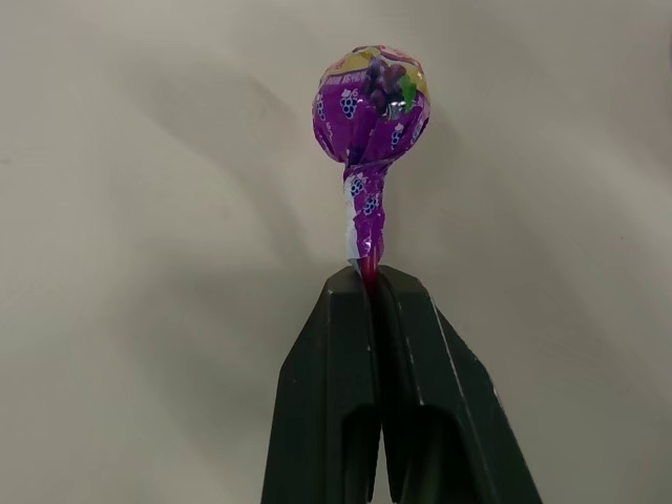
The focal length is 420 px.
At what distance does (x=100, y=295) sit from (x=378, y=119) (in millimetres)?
76

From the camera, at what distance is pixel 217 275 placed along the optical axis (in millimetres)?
104

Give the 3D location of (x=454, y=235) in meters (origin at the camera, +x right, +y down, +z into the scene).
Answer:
(0.033, -0.005, 0.115)

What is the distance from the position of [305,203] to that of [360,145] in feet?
0.090

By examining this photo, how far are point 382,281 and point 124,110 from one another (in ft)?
0.261

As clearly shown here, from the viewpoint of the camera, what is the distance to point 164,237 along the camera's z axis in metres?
0.103

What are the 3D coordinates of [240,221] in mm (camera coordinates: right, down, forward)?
(-24, -8, 108)

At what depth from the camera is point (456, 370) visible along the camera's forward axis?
63 mm

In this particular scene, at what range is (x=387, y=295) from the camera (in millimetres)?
80

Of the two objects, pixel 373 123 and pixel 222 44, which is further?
pixel 222 44

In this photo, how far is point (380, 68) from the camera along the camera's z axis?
89mm

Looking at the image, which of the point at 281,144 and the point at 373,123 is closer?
the point at 373,123

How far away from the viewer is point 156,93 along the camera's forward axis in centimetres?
10.9

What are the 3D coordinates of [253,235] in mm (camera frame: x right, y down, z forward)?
(-21, -4, 108)

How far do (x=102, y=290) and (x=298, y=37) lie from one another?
8.8 centimetres

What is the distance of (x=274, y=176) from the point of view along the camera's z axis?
11.2 cm

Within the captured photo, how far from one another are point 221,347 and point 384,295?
0.144ft

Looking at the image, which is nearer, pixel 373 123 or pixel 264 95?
pixel 373 123

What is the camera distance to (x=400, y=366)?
64mm

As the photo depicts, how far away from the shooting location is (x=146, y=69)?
0.110 meters

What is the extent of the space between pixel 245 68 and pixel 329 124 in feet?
0.131
